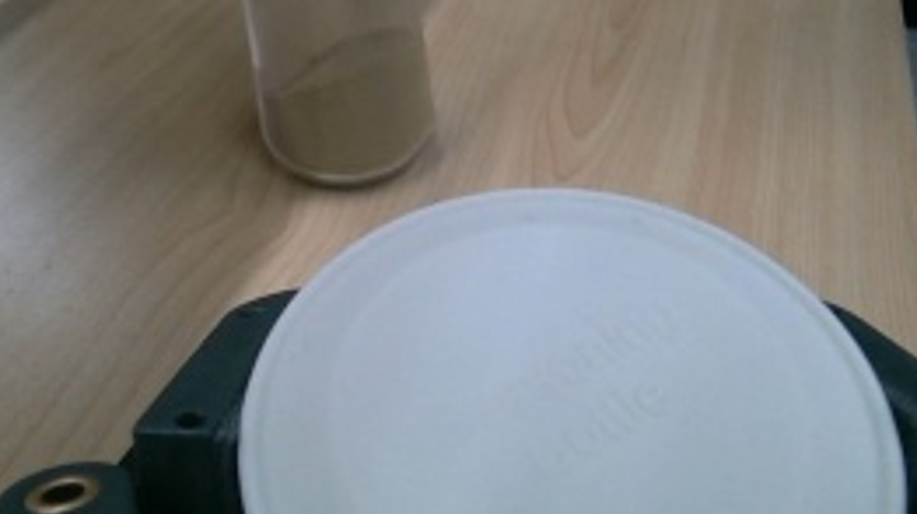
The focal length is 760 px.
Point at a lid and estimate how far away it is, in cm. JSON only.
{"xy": [575, 498], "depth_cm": 7.0}
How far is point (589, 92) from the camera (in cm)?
38.0
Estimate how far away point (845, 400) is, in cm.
7.5
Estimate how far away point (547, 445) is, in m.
0.07
